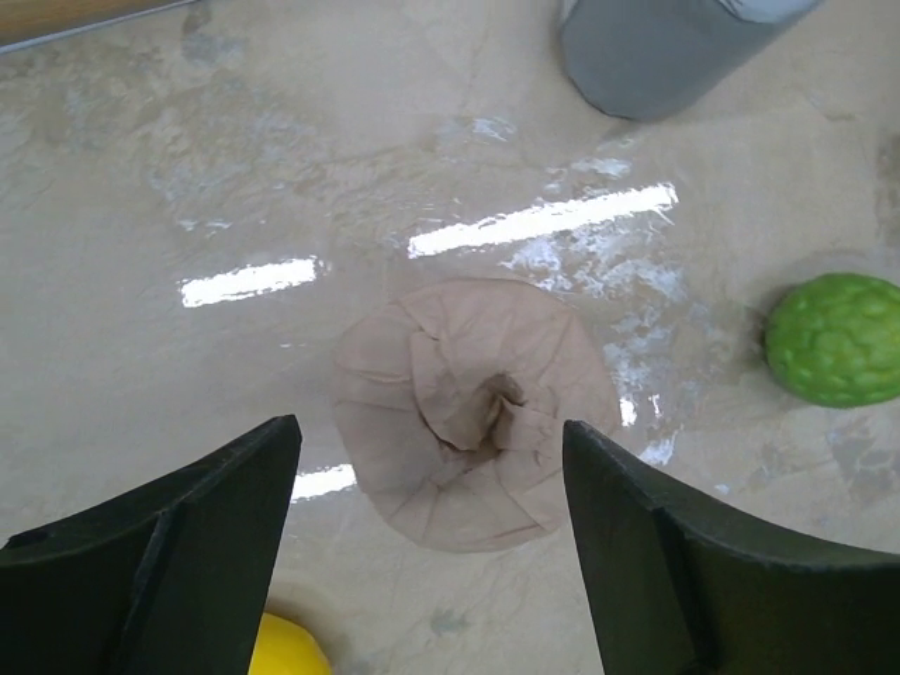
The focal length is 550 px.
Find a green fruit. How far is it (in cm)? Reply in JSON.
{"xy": [833, 333], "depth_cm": 27.1}
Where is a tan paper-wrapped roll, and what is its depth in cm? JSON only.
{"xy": [460, 380], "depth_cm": 19.9}
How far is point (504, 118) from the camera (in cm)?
30.7
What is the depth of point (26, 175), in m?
0.289
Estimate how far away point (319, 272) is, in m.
0.304
